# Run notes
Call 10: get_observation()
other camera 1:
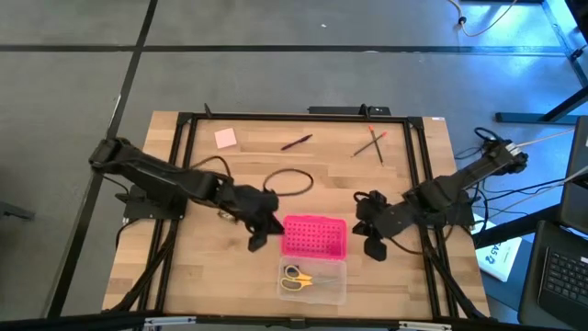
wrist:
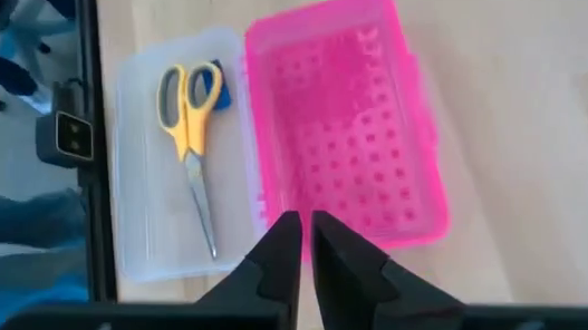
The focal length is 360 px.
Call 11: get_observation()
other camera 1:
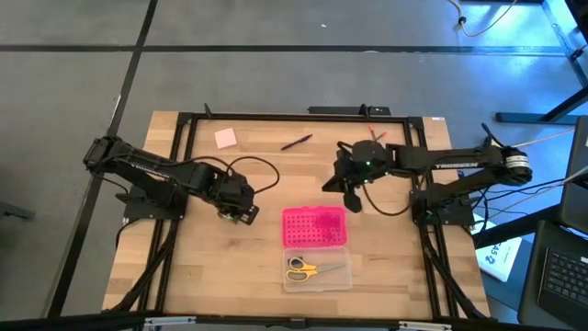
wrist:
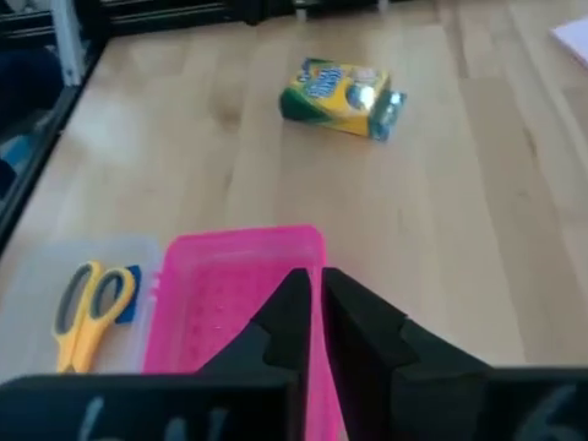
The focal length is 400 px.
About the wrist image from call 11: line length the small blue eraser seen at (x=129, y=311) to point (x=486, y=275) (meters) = 0.29
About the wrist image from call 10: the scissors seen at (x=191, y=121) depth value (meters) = 0.34
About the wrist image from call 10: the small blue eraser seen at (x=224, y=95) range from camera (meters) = 0.35
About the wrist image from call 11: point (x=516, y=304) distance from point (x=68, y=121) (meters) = 0.53
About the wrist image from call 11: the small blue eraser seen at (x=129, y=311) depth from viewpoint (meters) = 0.33
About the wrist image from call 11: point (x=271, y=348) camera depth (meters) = 0.06
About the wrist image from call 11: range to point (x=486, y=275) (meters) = 0.31
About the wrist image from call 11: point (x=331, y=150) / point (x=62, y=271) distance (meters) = 0.29
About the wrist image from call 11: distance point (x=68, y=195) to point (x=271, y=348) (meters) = 0.44
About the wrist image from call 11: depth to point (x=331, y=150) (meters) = 0.40
